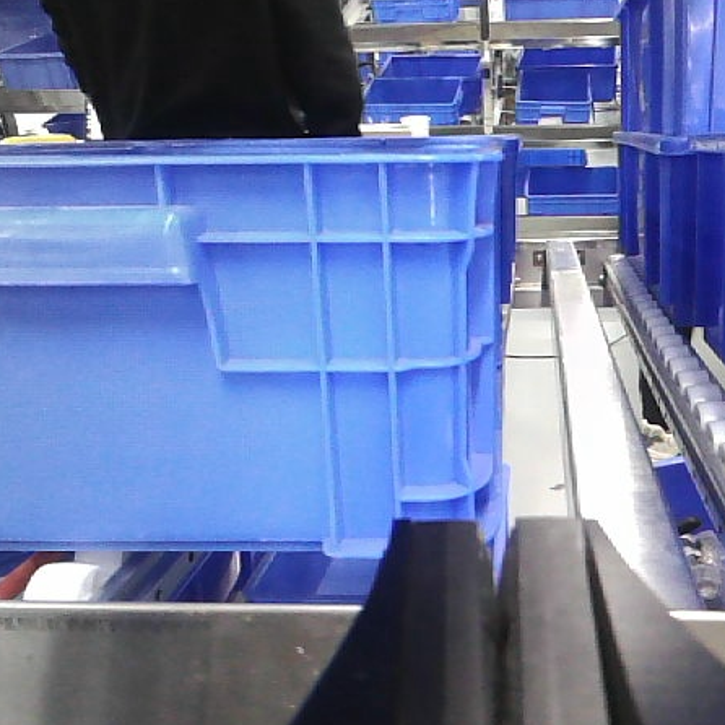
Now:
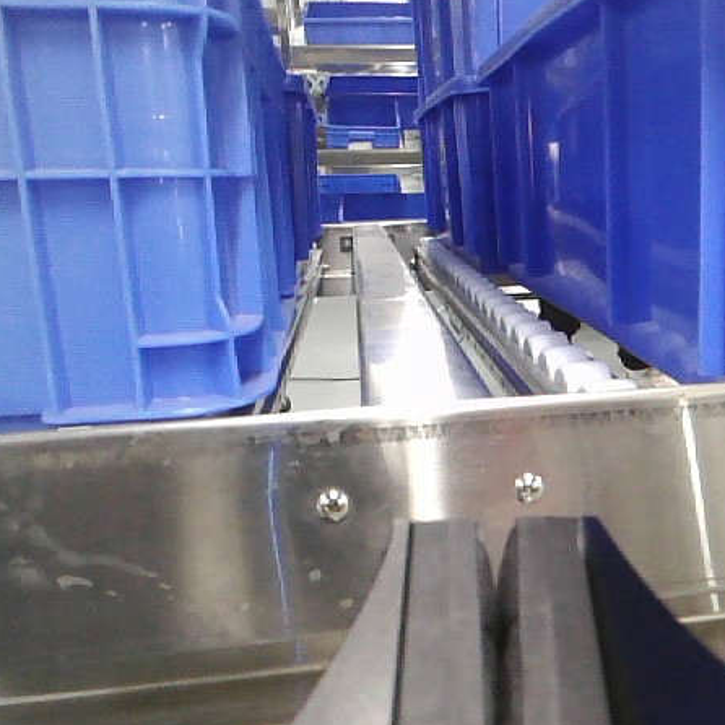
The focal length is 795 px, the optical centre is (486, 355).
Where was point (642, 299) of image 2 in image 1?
out of view
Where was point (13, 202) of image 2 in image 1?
[314, 384]
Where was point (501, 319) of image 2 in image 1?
[696, 406]
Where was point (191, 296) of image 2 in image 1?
[441, 458]
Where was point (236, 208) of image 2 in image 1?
[478, 371]
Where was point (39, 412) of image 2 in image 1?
[322, 540]
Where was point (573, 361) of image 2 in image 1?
out of view
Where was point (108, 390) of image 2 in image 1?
[372, 528]
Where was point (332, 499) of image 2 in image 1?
hidden
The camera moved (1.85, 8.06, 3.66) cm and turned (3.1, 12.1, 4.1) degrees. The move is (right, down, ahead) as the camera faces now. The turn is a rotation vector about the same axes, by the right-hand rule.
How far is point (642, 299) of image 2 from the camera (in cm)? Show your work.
Match in image 1: out of view, so can't triangulate
Estimated depth ≈ 36.2 cm
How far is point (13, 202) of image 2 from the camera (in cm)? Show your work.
Match in image 1: (314, 384)
Lens distortion: small
Corrected for the turn = (314, 384) rotated by (-3.1, -12.1, -4.1) degrees = (130, 451)
Disparity in y = 451 - 202 = 249 px
Pixels from centre = 451 - 355 = 96 px
Depth = (focal length * move down - pixels from centre * move ahead) / disparity = (795 * 8.06 - 96 * 3.66) / 249 = (6407.7 - 351.36) / 249 = 6056.34 / 249 = 24.3 cm
